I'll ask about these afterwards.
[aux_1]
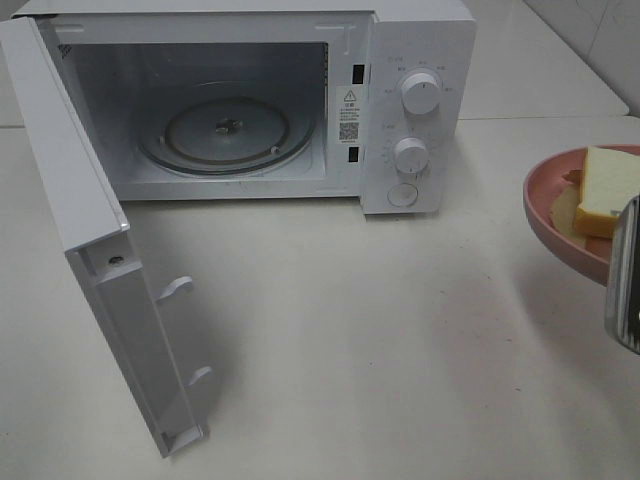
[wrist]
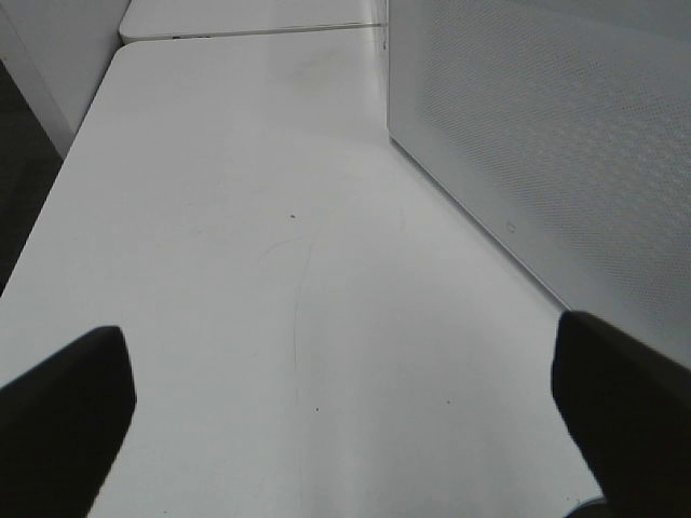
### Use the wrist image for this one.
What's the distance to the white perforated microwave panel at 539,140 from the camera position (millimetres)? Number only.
353

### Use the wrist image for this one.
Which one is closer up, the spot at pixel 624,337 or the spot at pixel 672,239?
spot at pixel 624,337

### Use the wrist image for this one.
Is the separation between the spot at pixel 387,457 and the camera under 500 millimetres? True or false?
true

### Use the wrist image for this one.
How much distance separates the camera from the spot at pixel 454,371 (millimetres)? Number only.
386

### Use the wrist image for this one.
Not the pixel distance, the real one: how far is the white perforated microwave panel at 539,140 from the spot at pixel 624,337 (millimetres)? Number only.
273

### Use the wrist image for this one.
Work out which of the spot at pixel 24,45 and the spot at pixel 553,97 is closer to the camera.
spot at pixel 553,97

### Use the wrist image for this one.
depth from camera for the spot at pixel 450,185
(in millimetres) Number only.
486

